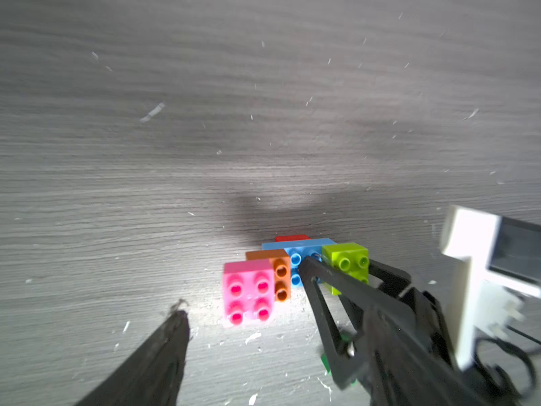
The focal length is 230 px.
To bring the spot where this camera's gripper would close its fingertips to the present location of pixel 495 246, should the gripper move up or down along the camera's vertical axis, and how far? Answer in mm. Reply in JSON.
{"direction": "up", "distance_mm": 24}

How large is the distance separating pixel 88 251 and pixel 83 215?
0.029 m

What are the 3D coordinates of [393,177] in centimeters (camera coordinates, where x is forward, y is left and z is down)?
(24.4, -13.4, -2.6)

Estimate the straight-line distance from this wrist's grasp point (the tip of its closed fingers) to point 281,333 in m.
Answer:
0.155

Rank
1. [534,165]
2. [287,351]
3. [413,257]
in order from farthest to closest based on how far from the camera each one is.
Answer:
[534,165] > [413,257] > [287,351]

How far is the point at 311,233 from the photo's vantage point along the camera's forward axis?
0.230m

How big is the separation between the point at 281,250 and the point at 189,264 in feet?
0.293

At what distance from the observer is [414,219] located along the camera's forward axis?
0.253 metres

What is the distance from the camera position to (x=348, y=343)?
147 millimetres

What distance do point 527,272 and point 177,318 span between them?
183 mm

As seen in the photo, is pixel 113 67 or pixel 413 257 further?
pixel 413 257

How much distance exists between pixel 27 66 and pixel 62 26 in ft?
0.126

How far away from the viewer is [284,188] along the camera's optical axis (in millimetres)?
220

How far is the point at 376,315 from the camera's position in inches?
3.47

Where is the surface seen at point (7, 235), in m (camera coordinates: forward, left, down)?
(0.179, 0.202, 0.023)

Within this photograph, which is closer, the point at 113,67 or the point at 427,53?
the point at 113,67

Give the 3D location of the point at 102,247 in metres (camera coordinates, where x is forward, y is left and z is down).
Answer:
(0.193, 0.140, 0.034)

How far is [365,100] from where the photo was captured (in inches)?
9.07

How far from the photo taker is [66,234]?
187 millimetres

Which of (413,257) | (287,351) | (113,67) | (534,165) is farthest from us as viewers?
(534,165)

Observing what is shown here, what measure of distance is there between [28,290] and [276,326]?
0.209 metres

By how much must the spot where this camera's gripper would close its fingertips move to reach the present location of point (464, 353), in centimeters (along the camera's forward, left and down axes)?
(4.4, -11.8, 4.0)

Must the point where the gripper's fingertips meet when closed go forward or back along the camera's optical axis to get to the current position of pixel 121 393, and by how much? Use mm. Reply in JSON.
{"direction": "back", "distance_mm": 37}

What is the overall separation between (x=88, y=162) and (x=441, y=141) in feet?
1.153

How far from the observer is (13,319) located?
7.26 inches

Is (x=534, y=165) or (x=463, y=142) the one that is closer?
(x=463, y=142)

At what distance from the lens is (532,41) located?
0.881 ft
